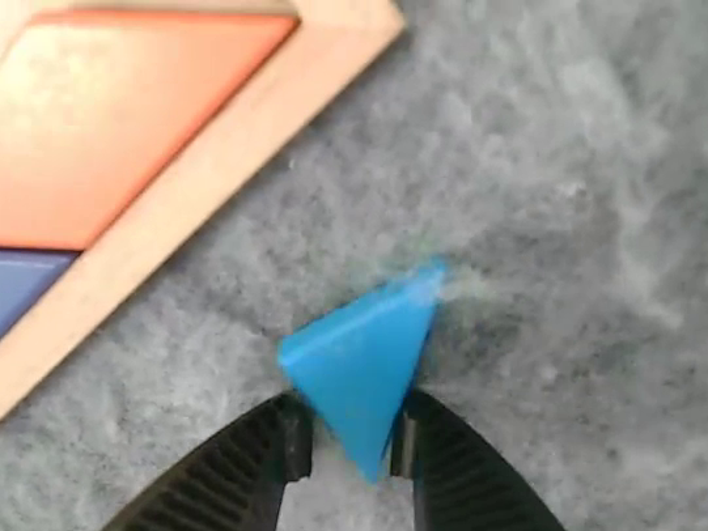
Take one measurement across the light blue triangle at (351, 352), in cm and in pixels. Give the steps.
Real span ~ 2.4 cm
Edge pixels: (292, 334), (413, 372)
Span in pixels = sqrt((413 - 292)**2 + (372 - 334)**2) = 127 px
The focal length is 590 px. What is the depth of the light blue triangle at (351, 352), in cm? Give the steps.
Depth = focal length * real span / span in pixels = 590 * 2.4 / 127 = 11.1 cm
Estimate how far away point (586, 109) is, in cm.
9.4
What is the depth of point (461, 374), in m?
0.118
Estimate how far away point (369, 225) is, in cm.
10.4
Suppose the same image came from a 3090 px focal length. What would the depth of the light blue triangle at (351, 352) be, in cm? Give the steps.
Depth = focal length * real span / span in pixels = 3090 * 2.4 / 127 = 58.4 cm
